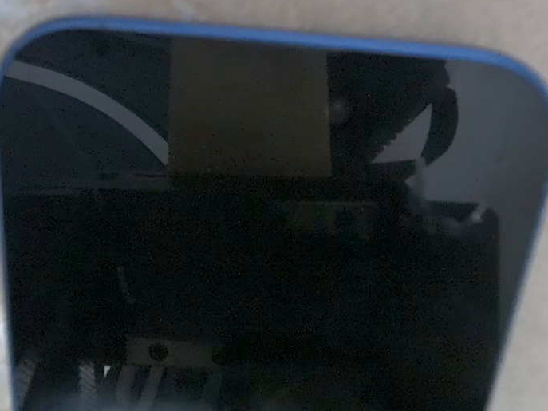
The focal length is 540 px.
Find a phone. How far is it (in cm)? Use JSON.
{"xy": [276, 199], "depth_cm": 7.1}
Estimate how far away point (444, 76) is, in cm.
6.7
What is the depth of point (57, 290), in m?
0.08
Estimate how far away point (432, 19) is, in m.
0.07
